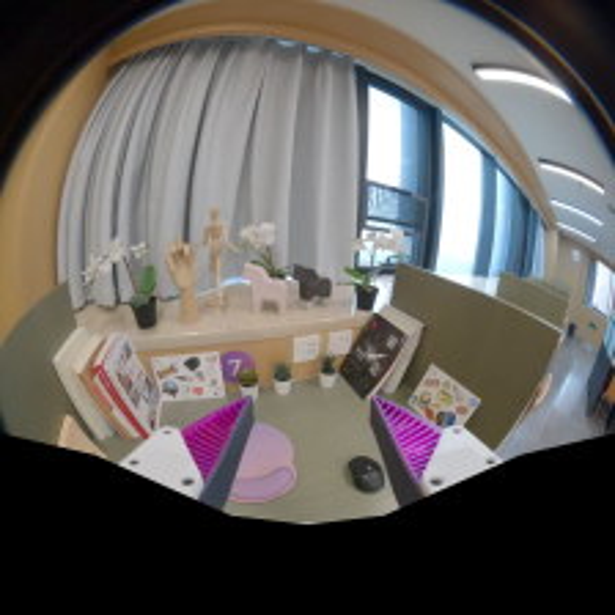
- Estimate the distance that separates the spot at [391, 336] and the spot at [168, 135]. [inches] Leave out the unit.
= 43.5
- Estimate the distance that separates the spot at [369, 369] and the spot at [457, 366]. [inches] Leave out the unit.
= 11.0
- Estimate the distance that separates the spot at [218, 210] and the spot at [350, 457]. [inches] Leave out the unit.
= 30.8
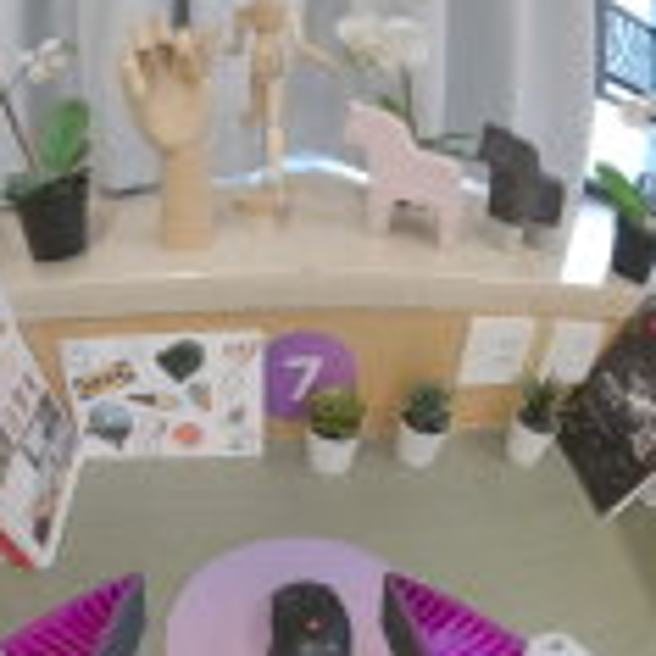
- Estimate the distance that separates the spot at [592, 280] and the spot at [258, 286]. [inches] Leave out the unit.
= 16.3
- Estimate the distance that separates the spot at [391, 297] and the spot at [125, 397]. [inches] Leave out the unit.
= 11.8
- Estimate the distance that separates the spot at [158, 369] and the spot at [69, 530]. [inches] Leave out the unit.
= 7.7
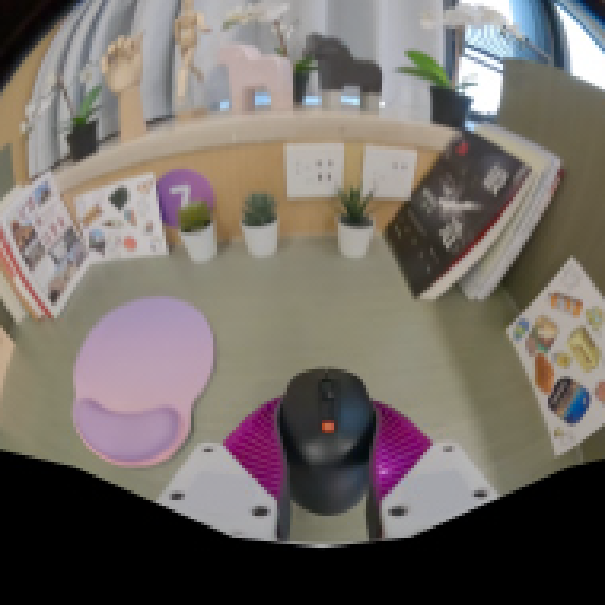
- Estimate the distance that separates the spot at [109, 240] and the spot at [498, 364]. [inches] Leave out the unit.
= 26.9
- Estimate the distance that separates the spot at [202, 320] and the spot at [463, 342]. [inches] Leave out the unit.
= 13.5
- Estimate the distance that separates the spot at [390, 256] and the spot at [326, 425]. [inches] Leave out the unit.
= 15.0
